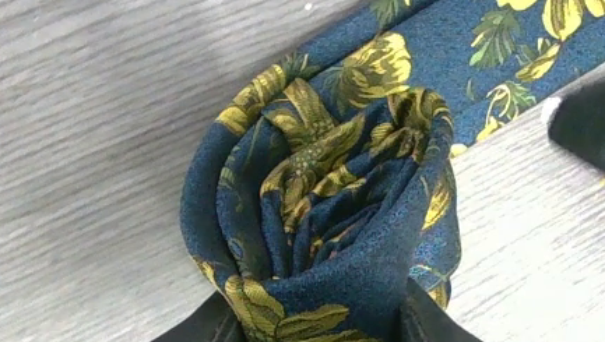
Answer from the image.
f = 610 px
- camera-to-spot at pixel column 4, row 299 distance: 155 mm.
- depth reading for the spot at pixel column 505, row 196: 211 mm.
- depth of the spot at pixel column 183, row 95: 157 mm.
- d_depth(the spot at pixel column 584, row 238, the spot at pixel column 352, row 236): 114 mm.
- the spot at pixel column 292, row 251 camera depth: 125 mm.
